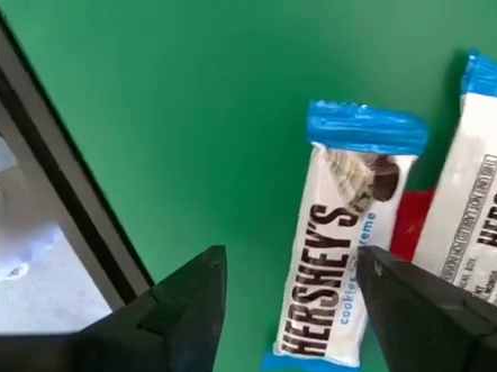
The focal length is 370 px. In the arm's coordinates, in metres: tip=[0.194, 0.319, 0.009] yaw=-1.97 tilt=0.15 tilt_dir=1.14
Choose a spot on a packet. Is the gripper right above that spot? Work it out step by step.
Packet: at (369, 141)
Where the gripper would land: (298, 262)
Gap right in the image ≈ 0.016 m
Gap up in the image ≈ 0.037 m
Image right, in the arm's axes = (cos(yaw), sin(yaw)) = (cos(-1.97), sin(-1.97)) = (-0.389, -0.921)
Image up, in the arm's axes = (-sin(yaw), cos(yaw)) = (0.921, -0.389)
Move = gap right · image right + gap up · image up = 0.016 · (-0.389, -0.921) + 0.037 · (0.921, -0.389) = (0.028, -0.029) m
New position = tip + move = (0.194, 0.319) + (0.028, -0.029) = (0.222, 0.290) m
Length of the move = √(0.028² + (-0.029)²) = 0.040 m
Lined up (within 0.02 m)? 0.040 ≥ 0.02, so no
